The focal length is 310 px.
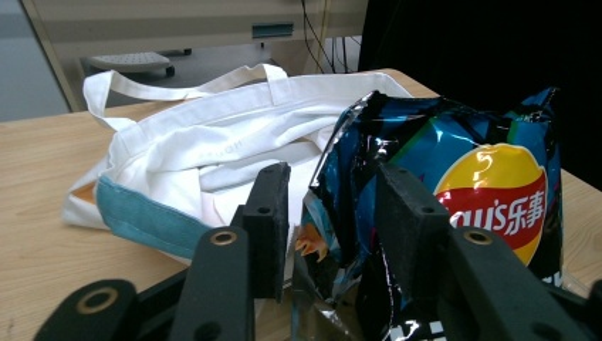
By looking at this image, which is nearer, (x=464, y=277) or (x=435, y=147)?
(x=464, y=277)

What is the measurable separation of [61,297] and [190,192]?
0.13 m

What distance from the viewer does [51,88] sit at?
1164 millimetres

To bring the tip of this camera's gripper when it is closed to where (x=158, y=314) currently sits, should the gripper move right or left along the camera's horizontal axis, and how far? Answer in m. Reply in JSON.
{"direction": "left", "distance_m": 0.040}

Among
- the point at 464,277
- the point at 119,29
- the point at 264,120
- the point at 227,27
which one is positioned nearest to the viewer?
the point at 464,277

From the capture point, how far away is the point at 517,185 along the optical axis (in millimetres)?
134

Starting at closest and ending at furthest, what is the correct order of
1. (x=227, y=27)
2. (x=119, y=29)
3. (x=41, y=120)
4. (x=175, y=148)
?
(x=175, y=148) → (x=41, y=120) → (x=119, y=29) → (x=227, y=27)

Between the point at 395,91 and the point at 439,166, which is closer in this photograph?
the point at 439,166

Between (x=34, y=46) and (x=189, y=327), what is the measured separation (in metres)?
1.44

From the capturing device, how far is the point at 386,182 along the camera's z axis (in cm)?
9.4

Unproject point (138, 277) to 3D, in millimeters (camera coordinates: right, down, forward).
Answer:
(-137, 90, 257)

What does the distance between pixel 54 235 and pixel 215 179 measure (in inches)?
5.91

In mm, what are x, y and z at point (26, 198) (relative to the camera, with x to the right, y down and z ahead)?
(-276, 28, 306)

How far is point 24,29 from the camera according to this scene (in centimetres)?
102.7

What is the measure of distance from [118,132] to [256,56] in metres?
2.02

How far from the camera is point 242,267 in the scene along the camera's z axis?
0.06 metres

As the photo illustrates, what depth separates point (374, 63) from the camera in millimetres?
1438

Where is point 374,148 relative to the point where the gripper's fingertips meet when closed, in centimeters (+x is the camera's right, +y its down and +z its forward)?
(2.3, -1.8, 2.7)

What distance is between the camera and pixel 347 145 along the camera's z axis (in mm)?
143

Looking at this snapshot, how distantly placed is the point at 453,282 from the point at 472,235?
1.2 centimetres

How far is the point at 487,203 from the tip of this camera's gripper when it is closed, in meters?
0.07

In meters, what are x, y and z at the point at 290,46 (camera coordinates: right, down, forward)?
(-0.066, -0.737, 1.821)

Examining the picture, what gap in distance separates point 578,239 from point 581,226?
2.6cm

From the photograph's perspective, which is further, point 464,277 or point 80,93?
point 80,93

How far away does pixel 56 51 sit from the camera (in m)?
1.15

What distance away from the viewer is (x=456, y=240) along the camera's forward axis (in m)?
0.07

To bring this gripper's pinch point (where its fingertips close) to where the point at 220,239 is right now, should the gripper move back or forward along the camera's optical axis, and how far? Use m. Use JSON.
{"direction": "back", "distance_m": 0.042}
